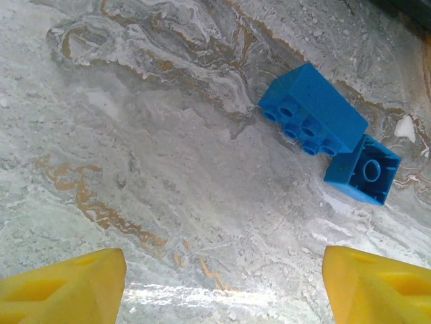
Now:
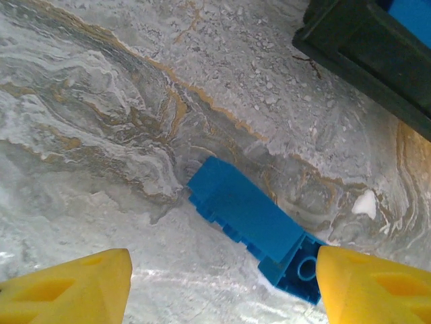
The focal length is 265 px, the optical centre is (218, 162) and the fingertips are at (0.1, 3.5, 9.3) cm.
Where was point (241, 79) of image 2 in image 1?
[292, 15]
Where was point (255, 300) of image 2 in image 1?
[323, 217]
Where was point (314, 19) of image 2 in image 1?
out of view
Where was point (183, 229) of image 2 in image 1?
[258, 145]
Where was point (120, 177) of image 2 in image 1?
[204, 96]
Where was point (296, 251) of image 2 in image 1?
[361, 151]
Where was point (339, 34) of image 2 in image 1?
out of view
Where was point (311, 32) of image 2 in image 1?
out of view
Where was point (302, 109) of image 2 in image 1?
[342, 41]
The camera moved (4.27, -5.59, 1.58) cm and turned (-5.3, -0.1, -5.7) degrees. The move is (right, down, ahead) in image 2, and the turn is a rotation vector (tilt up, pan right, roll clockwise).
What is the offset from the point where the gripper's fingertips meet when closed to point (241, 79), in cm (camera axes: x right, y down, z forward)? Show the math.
In image 1: (292, 15)
Lens distortion: small
Corrected for the turn = (292, 15) rotated by (5.3, 0.1, 5.7) degrees = (313, -10)
Parallax in y = -10 - 79 = -89 px
Pixels from centre = -10 - 162 = -172 px
Depth = (focal length × move down - pixels from centre × move ahead) / parallax = (265 × (-5.59) - (-172) × 1.58) / (-89) = (-1481.35 - (-271.76)) / (-89) = -1209.59 / (-89) = 13.6 cm
Right of the camera = (x - centre x) × depth / focal length = (241 - 218) × 13.6 / 265 = 1.2 cm
Down from the camera = (y - centre y) × depth / focal length = (79 - 162) × 13.6 / 265 = -4.3 cm
Offset = (right, down, depth) - fingertips = (1.2, -4.3, 13.6) - (0.1, 3.5, 9.3) = (1.1, -7.8, 4.3) cm
Between the fingers? no
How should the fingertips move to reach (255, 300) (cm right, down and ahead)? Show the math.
In image 1: (323, 217)
Lens distortion: small
Corrected for the turn = (323, 217) rotated by (5.3, 0.1, 5.7) degrees = (317, 202)
Parallax in y = 202 - 300 = -98 px
Pixels from centre = 202 - 162 = 40 px
Depth = (focal length × move down - pixels from centre × move ahead) / parallax = (265 × (-5.59) - 40 × 1.58) / (-98) = (-1481.35 - 63.2) / (-98) = -1544.55 / (-98) = 15.8 cm
Right of the camera = (x - centre x) × depth / focal length = (255 - 218) × 15.8 / 265 = 2.2 cm
Down from the camera = (y - centre y) × depth / focal length = (300 - 162) × 15.8 / 265 = 8.2 cm
Offset = (right, down, depth) - fingertips = (2.2, 8.2, 15.8) - (0.1, 3.5, 9.3) = (2.1, 4.7, 6.5) cm
Between the fingers? no
